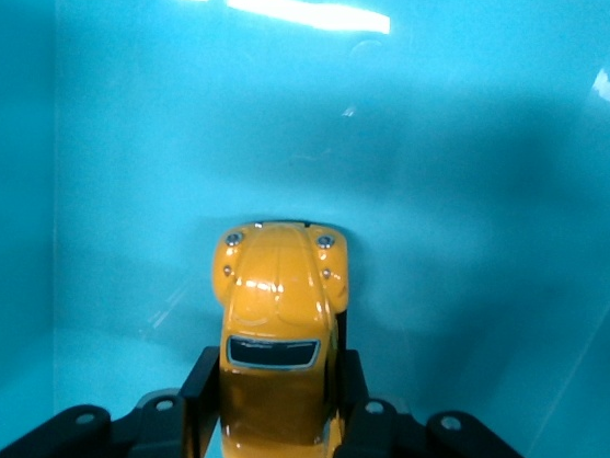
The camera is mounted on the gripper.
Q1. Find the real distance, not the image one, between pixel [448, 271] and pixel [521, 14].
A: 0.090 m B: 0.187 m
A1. A

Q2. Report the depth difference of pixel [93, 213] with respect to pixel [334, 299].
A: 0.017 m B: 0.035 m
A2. B

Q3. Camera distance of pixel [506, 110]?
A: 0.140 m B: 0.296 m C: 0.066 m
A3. A

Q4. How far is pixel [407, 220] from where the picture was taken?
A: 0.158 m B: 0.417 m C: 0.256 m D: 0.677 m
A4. A

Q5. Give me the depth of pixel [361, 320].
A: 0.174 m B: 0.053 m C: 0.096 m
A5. A

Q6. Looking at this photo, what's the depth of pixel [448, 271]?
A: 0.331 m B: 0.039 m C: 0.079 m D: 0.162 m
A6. D

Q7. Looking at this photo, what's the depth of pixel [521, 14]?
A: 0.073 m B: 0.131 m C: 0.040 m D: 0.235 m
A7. B

